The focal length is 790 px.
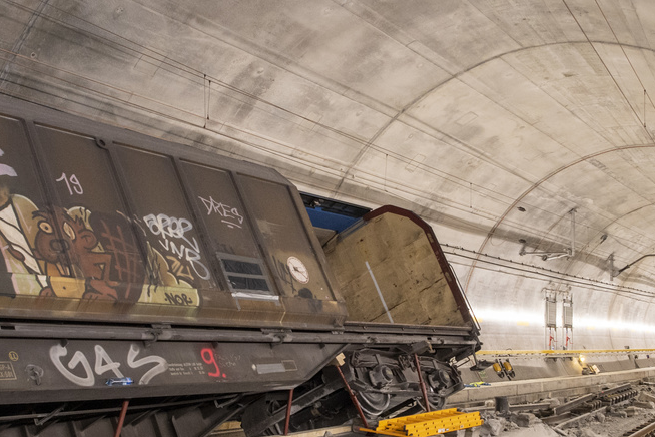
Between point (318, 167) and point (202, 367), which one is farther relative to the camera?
point (318, 167)

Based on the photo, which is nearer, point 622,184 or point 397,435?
point 397,435

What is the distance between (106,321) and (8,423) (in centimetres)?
115

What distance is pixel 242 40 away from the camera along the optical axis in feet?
40.2

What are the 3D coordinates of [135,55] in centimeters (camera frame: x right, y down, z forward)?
(-269, -227, 1157)

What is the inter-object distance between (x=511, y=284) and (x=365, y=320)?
14287 mm

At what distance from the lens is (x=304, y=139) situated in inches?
594

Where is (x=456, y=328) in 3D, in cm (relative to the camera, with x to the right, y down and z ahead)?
(181, 155, 1096)

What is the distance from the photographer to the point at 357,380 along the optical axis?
374 inches

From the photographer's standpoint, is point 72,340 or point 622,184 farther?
point 622,184

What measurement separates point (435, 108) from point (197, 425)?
9.70m

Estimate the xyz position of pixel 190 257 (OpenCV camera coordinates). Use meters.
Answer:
(-1.32, 0.39, 7.78)

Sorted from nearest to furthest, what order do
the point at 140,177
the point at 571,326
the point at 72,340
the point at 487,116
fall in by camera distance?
the point at 72,340 < the point at 140,177 < the point at 487,116 < the point at 571,326

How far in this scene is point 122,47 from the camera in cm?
1134

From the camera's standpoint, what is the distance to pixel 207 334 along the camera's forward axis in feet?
23.9

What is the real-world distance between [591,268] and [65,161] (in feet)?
87.6

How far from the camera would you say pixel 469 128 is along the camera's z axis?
17.4 meters

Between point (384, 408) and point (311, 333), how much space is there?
1.94m

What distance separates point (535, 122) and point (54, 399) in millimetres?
14294

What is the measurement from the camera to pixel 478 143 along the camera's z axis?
18.2 m

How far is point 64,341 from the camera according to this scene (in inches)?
247

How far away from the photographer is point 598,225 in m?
27.3

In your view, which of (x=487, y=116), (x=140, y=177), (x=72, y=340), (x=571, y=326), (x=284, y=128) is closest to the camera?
(x=72, y=340)
